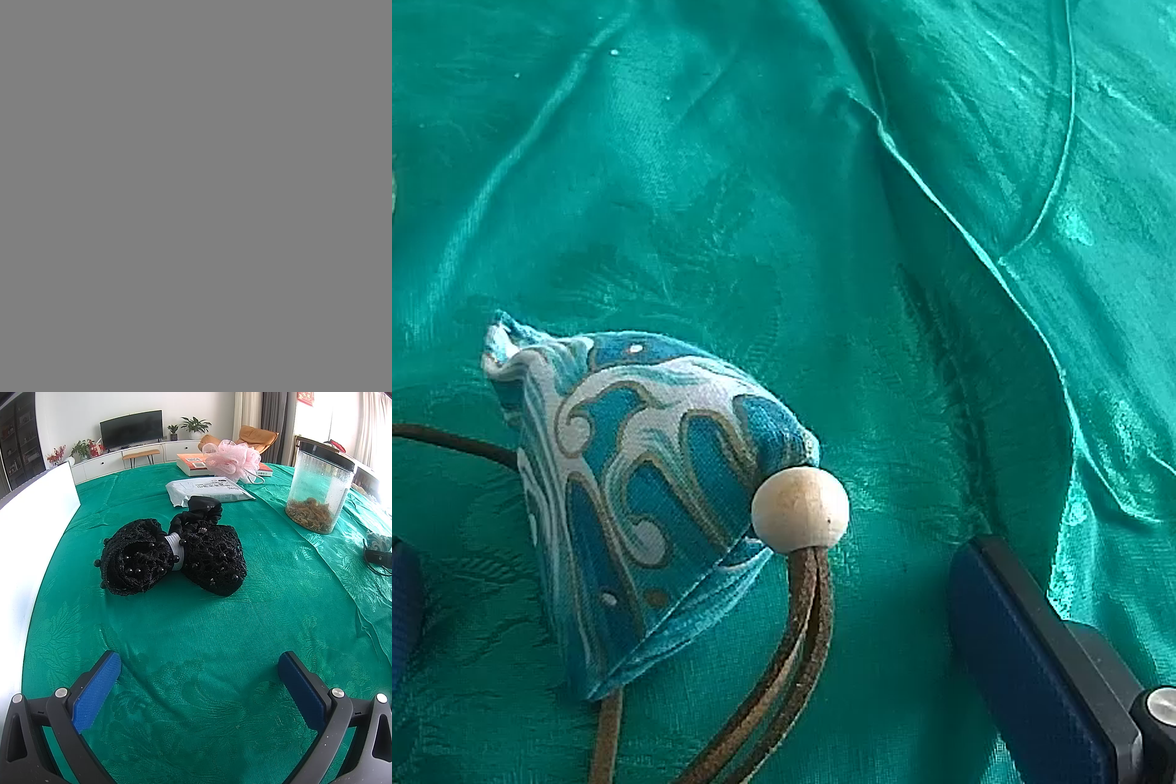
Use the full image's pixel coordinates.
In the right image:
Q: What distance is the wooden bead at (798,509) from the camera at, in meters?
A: The camera is separated from the wooden bead at (798,509) by 0.075 meters.
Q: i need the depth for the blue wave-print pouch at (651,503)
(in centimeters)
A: Measured from the camera, the blue wave-print pouch at (651,503) is 8.5 centimeters away.
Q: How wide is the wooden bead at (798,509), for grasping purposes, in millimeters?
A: The real-world width of the wooden bead at (798,509) is close to 10 millimeters.
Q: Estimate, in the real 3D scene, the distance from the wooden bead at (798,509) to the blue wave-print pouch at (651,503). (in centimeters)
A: Measured in 3D, the distance from the wooden bead at (798,509) to the blue wave-print pouch at (651,503) is 1.8 centimeters.
